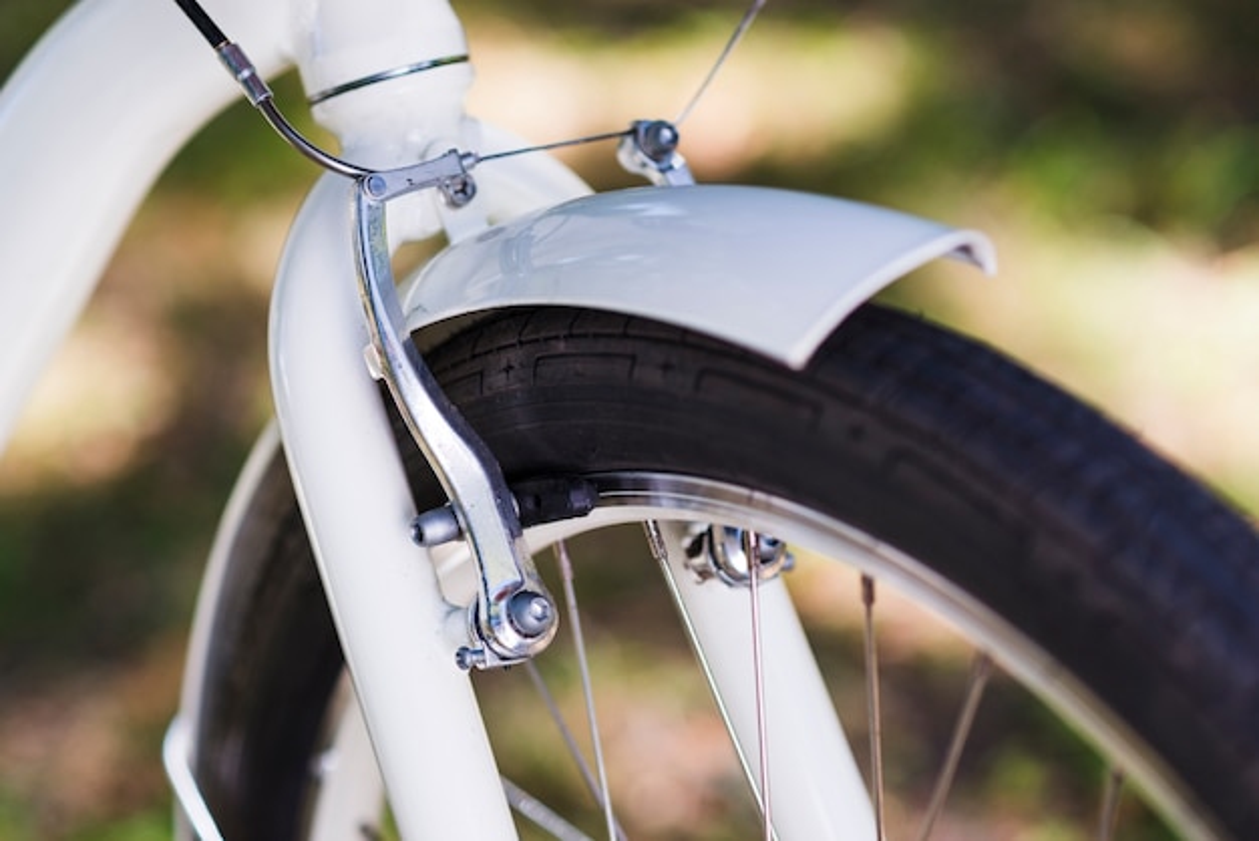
How far apart, point to point, are the chrome metal part @ (451,441) and the curved mudguard @ (692,262)?
Answer:
Roughly 7.7 cm.
The length of the chrome metal part @ (451,441) is what?
Answer:
Roughly 12.4 cm.
what depth is the curved mudguard @ (692,262) at
Answer:
Roughly 54.9 cm.
